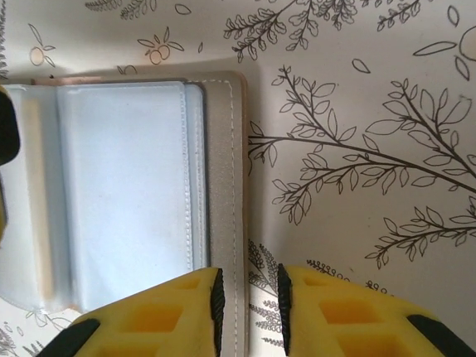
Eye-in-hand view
Q1. The card holder at (105, 179) is to the right of the end effector, true?
A1. No

Q2. How far ahead of your fingertips is the card holder at (105, 179), counting only the way the gripper faces?
A2. 0.040 m

Q3. I'd like to know the vertical offset, gripper frame, from my fingers' line to the card holder at (105, 179).
A3. Up: 0.012 m

